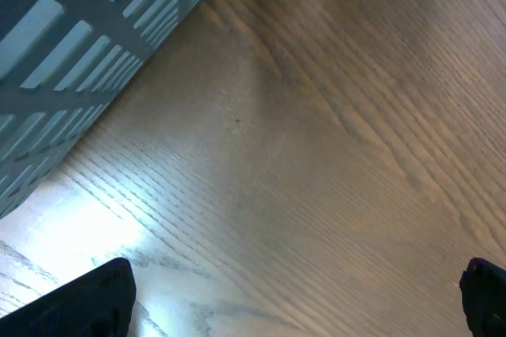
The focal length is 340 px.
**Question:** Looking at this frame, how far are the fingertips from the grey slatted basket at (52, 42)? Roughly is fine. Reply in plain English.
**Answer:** 0.11 m in a straight line.

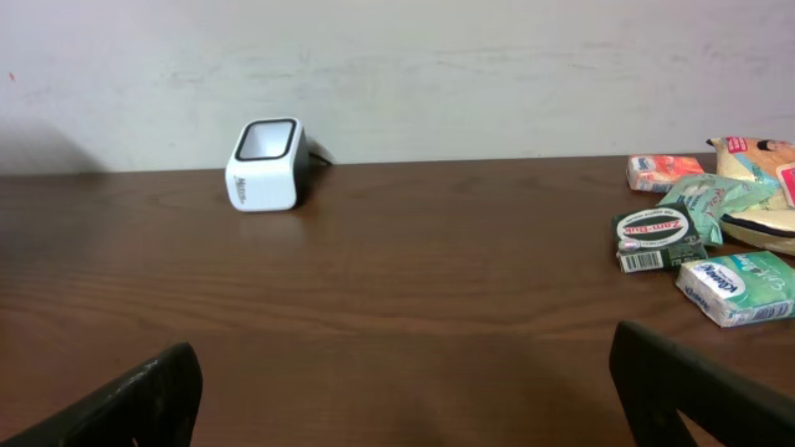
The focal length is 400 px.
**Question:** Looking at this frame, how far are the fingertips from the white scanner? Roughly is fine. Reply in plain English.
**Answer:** 0.45 m in a straight line.

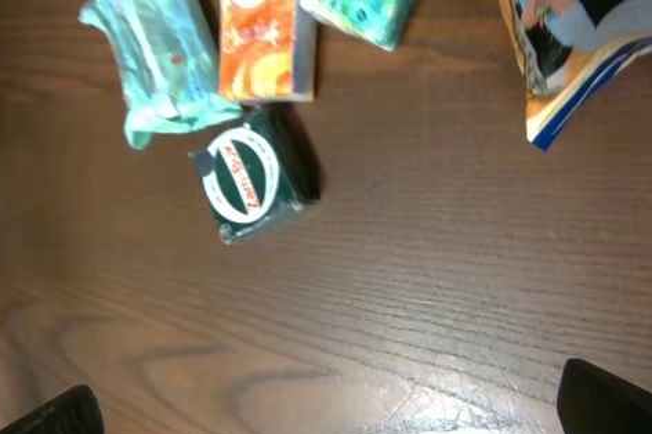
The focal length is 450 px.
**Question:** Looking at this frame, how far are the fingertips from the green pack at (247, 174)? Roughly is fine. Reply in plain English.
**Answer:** 0.19 m in a straight line.

